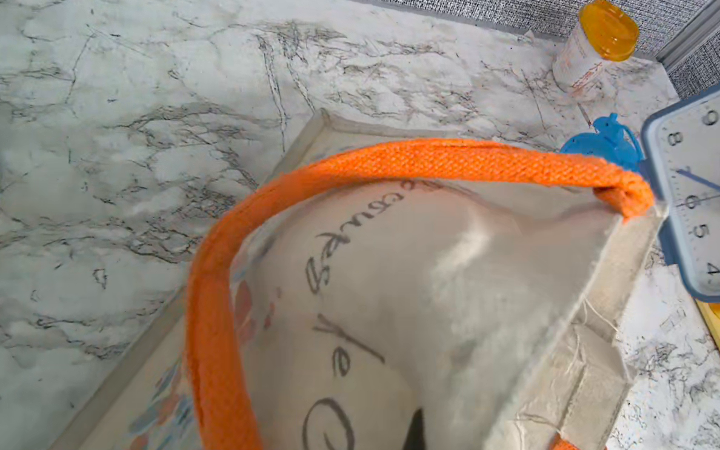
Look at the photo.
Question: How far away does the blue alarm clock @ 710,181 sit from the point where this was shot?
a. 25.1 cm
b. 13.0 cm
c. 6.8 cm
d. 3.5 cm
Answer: a.

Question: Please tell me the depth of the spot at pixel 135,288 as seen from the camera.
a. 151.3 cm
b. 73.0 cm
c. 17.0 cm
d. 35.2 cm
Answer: d.

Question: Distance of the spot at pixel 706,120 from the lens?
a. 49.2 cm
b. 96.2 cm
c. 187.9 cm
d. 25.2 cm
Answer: d.

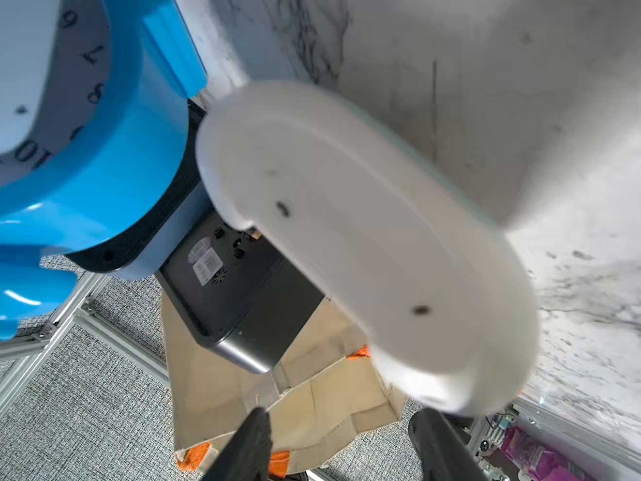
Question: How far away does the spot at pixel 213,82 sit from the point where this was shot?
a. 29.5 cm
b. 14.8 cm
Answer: b.

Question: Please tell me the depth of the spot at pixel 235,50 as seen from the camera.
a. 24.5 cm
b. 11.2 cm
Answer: b.

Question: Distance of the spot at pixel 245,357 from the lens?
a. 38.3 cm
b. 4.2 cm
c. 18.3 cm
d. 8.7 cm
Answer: c.

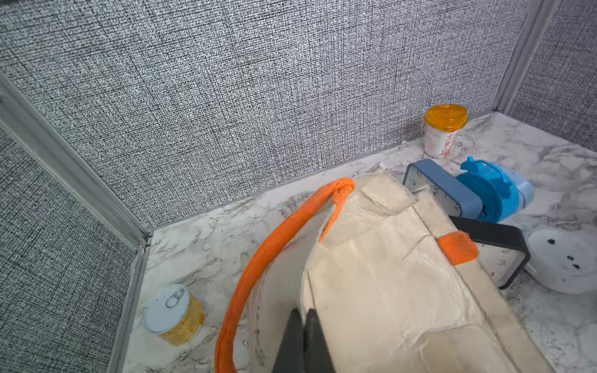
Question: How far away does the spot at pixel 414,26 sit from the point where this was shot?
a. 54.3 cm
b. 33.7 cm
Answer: a.

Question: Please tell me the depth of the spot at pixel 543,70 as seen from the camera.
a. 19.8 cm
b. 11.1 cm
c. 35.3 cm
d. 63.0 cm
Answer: d.

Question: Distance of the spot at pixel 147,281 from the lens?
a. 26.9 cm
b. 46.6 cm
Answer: b.

